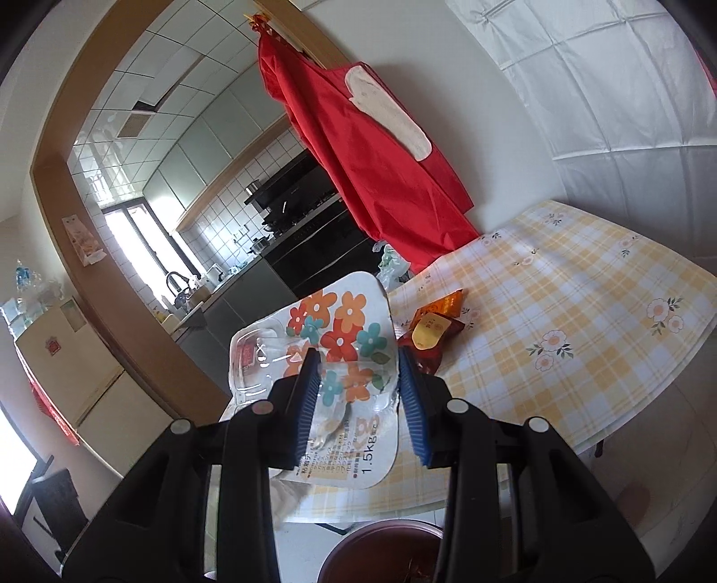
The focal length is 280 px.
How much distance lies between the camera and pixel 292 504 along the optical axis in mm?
340

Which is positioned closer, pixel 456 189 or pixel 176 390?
pixel 456 189

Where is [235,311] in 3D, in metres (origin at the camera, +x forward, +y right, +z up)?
(2.084, -1.010, -0.193)

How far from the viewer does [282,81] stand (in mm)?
570

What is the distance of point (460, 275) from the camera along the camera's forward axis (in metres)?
0.62

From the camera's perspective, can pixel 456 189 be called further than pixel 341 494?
Yes

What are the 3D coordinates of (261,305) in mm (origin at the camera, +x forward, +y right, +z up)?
(2419, -900, -168)

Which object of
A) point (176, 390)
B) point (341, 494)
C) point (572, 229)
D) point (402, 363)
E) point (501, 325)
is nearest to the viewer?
point (402, 363)

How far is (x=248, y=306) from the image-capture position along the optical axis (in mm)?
2263

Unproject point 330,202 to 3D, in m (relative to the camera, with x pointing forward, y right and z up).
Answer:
(2.056, -0.219, 0.653)

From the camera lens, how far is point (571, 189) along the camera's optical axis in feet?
1.91

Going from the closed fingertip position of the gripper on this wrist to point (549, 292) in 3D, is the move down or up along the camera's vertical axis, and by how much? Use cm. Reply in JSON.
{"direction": "up", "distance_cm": 2.8}

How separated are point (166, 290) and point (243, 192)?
1287mm

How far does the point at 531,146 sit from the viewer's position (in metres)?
0.57

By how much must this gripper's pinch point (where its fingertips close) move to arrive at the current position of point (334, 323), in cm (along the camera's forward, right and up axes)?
(1.9, -1.5, 1.7)

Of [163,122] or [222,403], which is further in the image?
[163,122]

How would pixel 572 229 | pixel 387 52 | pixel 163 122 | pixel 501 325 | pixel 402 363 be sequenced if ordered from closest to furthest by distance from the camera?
pixel 402 363 → pixel 501 325 → pixel 572 229 → pixel 387 52 → pixel 163 122

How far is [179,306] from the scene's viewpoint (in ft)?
6.97

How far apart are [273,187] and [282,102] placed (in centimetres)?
193.6

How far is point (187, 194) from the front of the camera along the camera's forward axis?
230.0 centimetres

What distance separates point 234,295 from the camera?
2.16 meters

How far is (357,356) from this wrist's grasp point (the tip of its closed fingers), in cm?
0.5

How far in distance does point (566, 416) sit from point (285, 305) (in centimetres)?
241.7

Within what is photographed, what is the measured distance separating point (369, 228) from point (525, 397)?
56.1 centimetres

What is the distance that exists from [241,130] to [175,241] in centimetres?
149.5

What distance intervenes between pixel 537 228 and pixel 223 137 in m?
2.58

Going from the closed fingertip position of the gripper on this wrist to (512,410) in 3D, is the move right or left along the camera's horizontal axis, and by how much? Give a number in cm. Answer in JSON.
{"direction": "right", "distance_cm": 18.8}
